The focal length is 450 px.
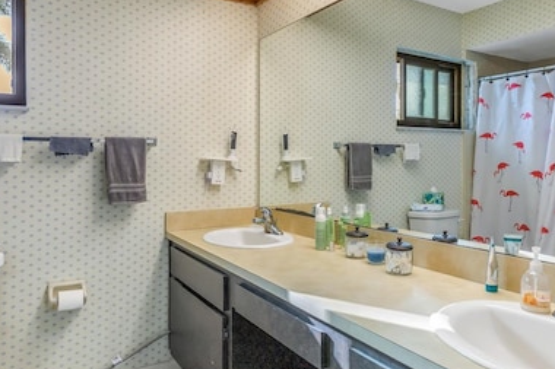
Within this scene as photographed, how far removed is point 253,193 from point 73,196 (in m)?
1.00

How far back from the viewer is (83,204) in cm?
229

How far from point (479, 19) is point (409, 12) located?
0.34m

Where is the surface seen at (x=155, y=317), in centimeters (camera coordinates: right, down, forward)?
(-69, 76, 250)

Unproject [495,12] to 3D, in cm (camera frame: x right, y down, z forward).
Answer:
(70, -55, 146)

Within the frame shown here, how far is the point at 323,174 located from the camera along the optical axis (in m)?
2.29

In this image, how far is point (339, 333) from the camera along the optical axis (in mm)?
1204

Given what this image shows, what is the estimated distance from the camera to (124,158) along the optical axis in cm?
229

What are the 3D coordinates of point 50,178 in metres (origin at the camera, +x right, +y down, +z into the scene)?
(-1.10, -0.02, 2.20)

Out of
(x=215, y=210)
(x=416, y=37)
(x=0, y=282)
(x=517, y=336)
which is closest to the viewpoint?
(x=517, y=336)

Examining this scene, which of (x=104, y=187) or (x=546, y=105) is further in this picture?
(x=104, y=187)

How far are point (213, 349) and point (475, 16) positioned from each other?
1628 millimetres

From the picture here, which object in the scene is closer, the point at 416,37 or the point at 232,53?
the point at 416,37

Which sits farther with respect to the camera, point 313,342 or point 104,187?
point 104,187

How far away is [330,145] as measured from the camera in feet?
7.32

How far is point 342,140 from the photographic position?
2.15 metres

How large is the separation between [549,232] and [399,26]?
39.4 inches

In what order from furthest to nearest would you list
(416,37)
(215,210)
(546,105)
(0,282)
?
(215,210)
(0,282)
(416,37)
(546,105)

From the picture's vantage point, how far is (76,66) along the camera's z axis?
2.25 metres

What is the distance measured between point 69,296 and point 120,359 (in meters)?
0.51

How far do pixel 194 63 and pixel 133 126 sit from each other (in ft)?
1.65

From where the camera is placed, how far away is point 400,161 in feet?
6.10

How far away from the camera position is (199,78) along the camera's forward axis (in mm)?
2571
